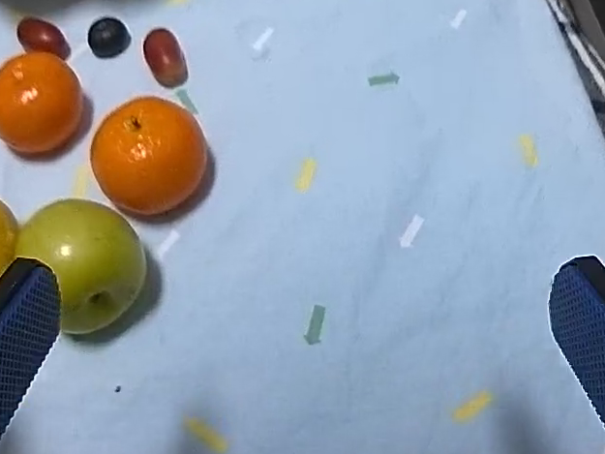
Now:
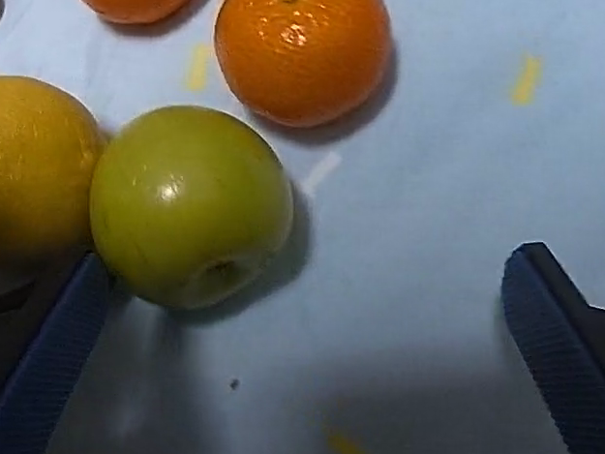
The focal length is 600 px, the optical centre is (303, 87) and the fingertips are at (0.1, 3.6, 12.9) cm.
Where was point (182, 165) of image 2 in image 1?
[71, 228]
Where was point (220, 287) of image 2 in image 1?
[101, 316]
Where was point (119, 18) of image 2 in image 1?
[25, 148]
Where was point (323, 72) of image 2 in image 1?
[159, 174]
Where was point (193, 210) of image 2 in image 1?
[79, 257]
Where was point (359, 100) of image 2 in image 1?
[188, 193]
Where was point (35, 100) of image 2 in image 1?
out of view
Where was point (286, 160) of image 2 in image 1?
[141, 235]
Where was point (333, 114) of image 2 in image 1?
[170, 204]
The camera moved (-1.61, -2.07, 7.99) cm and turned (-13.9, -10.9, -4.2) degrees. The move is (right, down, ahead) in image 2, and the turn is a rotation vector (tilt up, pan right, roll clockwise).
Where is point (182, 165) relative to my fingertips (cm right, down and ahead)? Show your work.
Match in image 1: (71, 228)
Lens distortion: too large to triangulate
Depth by eye ≈ 12.4 cm
Right of the camera = (x − centre x) × depth / focal length = (182 − 303) × 12.4 / 600 = -2.5 cm
Down from the camera = (y − centre y) × depth / focal length = (165 − 87) × 12.4 / 600 = 1.6 cm
From the fingertips = (right, down, depth) − fingertips = (-2.5, 1.6, 12.4) − (0.1, 3.6, 12.9) = (-2.6, -2.0, -0.5) cm
Between the fingers? no
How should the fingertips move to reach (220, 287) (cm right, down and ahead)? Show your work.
Match in image 1: (101, 316)
Lens distortion: too large to triangulate
Depth by eye ≈ 13.3 cm
Right of the camera ≈ -1.9 cm
Down from the camera ≈ 4.6 cm
From the fingertips = (right, down, depth) − fingertips = (-1.9, 4.6, 13.3) − (0.1, 3.6, 12.9) = (-2.0, 1.0, 0.4) cm
Between the fingers? maybe
